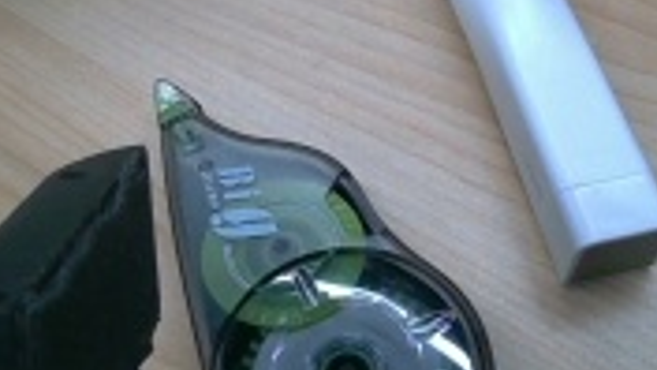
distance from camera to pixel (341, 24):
19.8cm
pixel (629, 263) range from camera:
15.3cm
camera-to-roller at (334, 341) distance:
14.2cm
